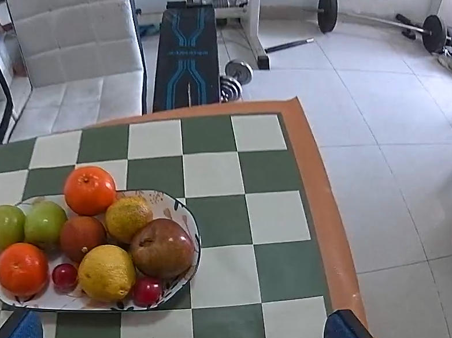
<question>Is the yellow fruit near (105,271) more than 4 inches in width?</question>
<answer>No.</answer>
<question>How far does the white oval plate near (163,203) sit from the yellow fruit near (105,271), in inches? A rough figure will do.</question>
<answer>Approx. 5 inches.</answer>
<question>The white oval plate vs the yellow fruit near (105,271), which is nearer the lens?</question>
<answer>The yellow fruit.</answer>
